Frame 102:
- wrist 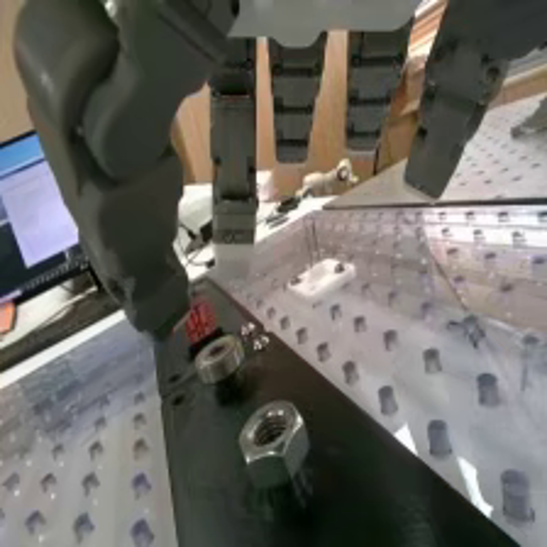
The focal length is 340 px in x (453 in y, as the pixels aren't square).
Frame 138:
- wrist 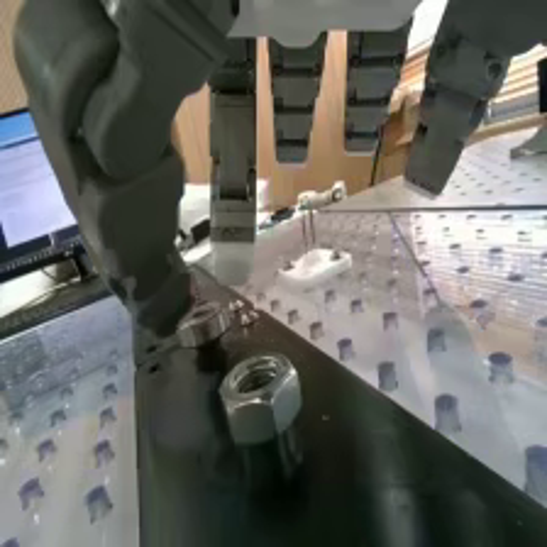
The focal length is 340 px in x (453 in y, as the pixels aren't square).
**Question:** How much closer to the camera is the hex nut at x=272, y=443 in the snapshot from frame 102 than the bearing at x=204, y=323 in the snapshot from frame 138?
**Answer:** 4.3 cm

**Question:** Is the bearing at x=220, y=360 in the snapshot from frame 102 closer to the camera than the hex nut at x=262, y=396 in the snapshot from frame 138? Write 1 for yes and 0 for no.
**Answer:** 0

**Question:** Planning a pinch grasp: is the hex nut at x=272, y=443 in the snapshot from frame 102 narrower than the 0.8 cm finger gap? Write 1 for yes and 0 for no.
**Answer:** 0

